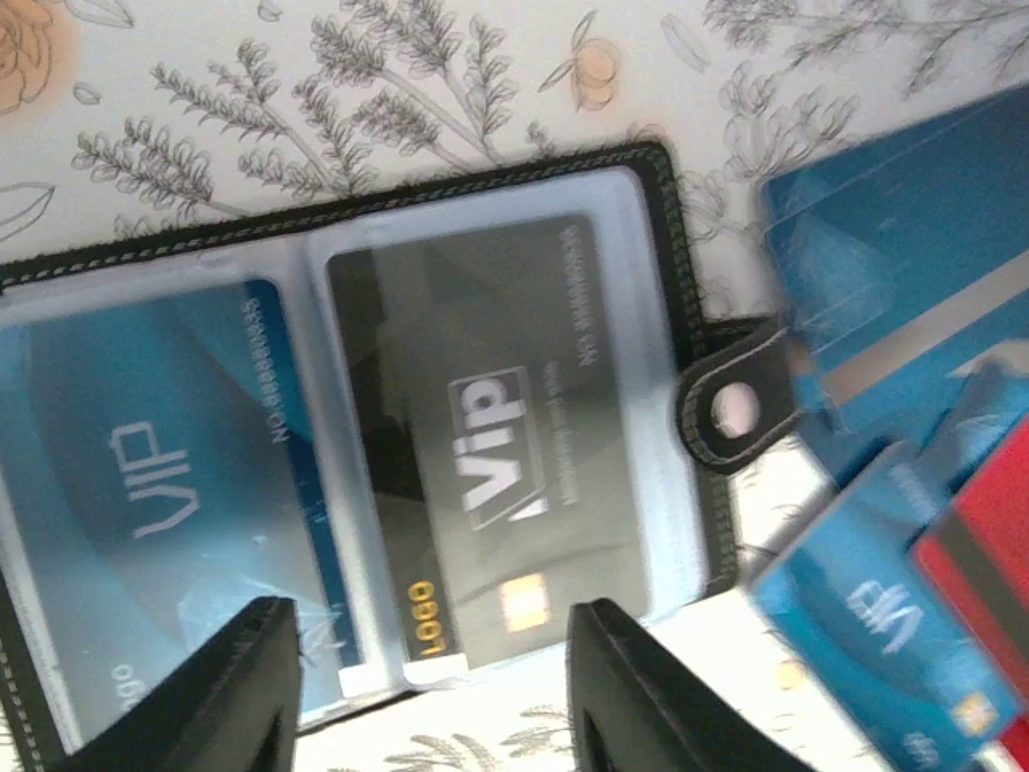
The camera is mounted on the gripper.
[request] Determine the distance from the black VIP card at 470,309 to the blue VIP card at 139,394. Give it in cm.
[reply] 6.3cm
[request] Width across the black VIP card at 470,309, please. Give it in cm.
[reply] 5.3cm
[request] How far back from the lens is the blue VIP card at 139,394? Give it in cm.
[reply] 12.6cm
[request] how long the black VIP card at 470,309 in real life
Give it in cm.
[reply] 8.6cm
